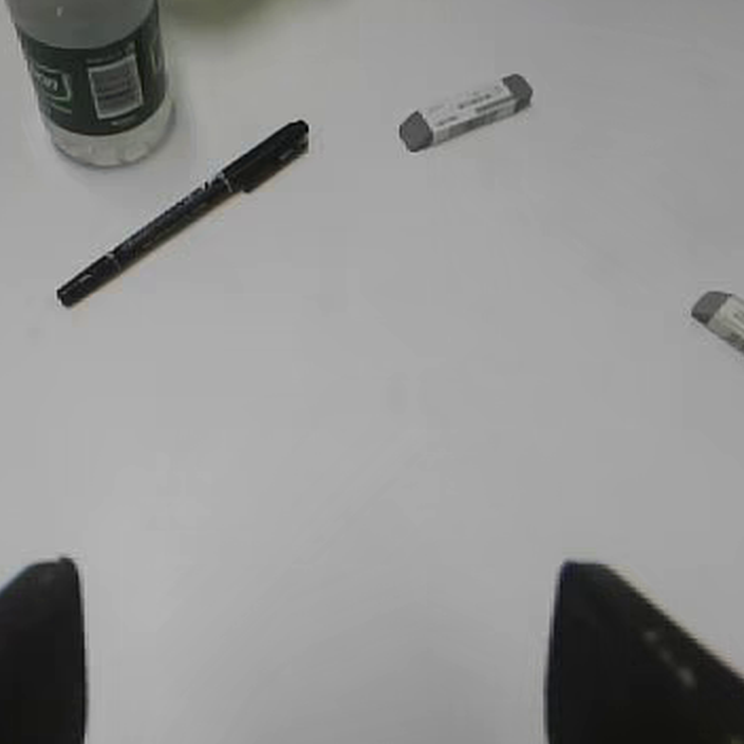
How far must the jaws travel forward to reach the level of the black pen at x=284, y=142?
About 37.9 centimetres, forward only.
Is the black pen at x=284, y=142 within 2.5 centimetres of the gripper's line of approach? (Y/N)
Y
